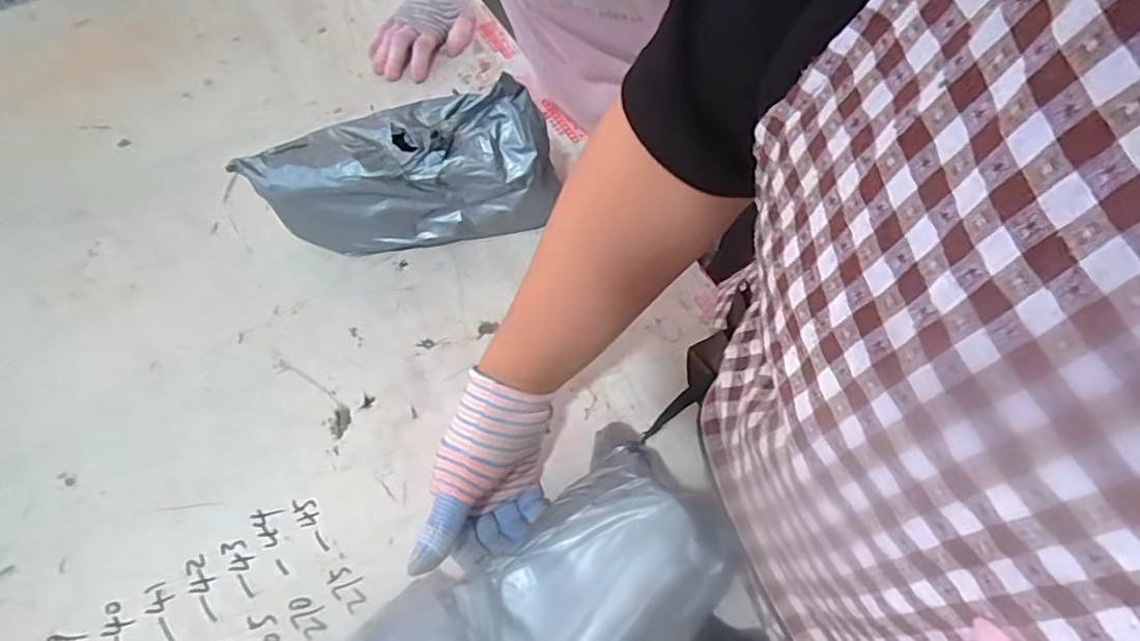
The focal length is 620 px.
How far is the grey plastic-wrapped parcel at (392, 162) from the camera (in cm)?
58.8
